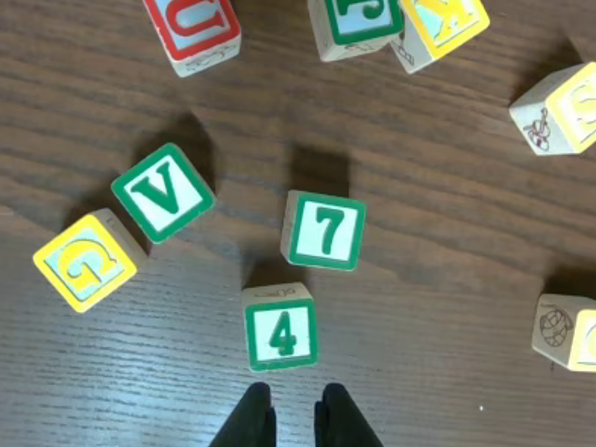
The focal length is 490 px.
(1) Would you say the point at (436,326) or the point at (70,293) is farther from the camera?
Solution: point at (436,326)
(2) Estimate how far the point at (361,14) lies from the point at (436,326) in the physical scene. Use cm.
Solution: 15.3
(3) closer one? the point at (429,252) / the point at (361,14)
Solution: point at (361,14)
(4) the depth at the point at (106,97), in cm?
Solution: 21.7
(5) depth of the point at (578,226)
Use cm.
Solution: 25.8
